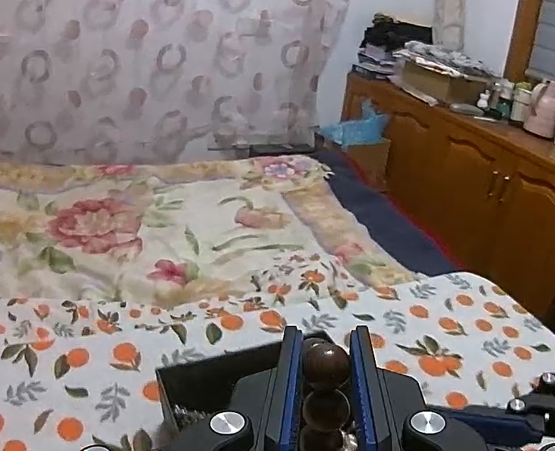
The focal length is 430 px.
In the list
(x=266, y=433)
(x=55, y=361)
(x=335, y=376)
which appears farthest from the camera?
(x=55, y=361)

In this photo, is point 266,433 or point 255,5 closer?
point 266,433

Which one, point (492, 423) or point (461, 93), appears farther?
point (461, 93)

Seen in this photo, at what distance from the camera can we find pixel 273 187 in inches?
53.51

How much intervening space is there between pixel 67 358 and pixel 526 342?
454 mm

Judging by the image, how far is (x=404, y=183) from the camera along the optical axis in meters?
1.942

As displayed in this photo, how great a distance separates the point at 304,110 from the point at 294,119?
0.069 meters

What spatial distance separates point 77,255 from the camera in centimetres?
92.3

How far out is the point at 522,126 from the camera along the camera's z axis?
163.8 cm

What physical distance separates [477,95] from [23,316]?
73.16 inches

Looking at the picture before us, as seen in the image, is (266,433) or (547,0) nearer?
(266,433)

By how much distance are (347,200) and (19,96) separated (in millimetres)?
1536

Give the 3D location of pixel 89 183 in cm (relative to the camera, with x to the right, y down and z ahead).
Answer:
(-58.0, -12.9, 124.1)

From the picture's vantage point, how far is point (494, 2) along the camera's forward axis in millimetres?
1752

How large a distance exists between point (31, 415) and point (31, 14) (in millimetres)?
1878

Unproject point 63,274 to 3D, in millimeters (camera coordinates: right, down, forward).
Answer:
(-465, 101, 852)

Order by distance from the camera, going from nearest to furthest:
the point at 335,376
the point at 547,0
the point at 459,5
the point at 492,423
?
the point at 335,376 < the point at 492,423 < the point at 547,0 < the point at 459,5

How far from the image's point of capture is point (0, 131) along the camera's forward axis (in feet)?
5.557

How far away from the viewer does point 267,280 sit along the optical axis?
2.827ft

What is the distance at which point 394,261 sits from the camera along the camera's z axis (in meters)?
1.037

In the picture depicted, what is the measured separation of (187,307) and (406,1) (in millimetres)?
2141

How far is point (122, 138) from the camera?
6.492ft

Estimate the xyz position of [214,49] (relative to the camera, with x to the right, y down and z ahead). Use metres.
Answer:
(-0.316, -0.840, 1.951)
